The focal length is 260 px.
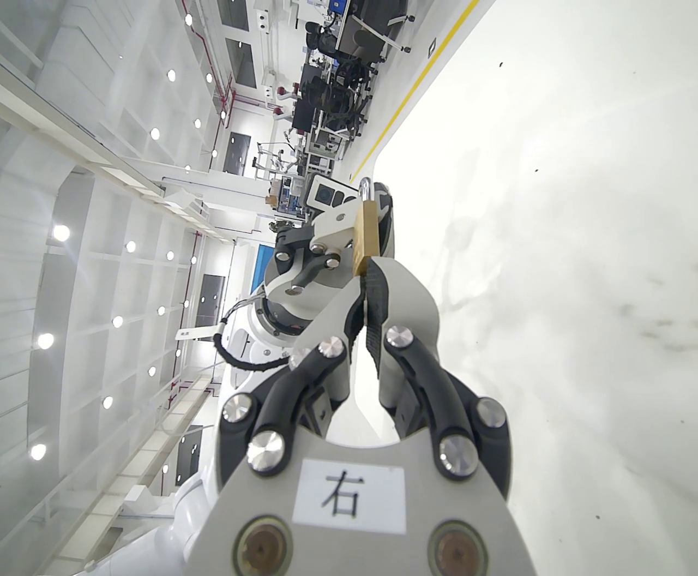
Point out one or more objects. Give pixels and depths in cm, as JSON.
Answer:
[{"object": "lock", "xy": [365, 234], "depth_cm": 13.0}]

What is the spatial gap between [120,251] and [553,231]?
16.347 feet

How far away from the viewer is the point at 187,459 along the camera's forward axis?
439.4 centimetres

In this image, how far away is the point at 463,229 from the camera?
0.290 m

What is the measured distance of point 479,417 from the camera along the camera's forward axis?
0.066 m

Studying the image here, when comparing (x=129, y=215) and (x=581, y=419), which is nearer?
(x=581, y=419)

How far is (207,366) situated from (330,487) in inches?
260.30

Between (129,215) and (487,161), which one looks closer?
(487,161)

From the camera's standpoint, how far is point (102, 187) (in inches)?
126.11

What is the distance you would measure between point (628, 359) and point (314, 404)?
0.175m

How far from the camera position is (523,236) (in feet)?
0.702

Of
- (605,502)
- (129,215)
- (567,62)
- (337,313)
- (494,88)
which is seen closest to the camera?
(337,313)

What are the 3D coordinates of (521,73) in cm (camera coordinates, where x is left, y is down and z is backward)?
(-15.6, -18.3, -23.0)

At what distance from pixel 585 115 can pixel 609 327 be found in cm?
14.4

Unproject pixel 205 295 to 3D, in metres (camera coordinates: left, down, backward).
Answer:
(3.159, 0.491, -5.572)

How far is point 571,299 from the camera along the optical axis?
171 millimetres

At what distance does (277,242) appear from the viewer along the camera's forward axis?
6.85 inches

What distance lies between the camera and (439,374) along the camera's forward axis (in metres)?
0.075
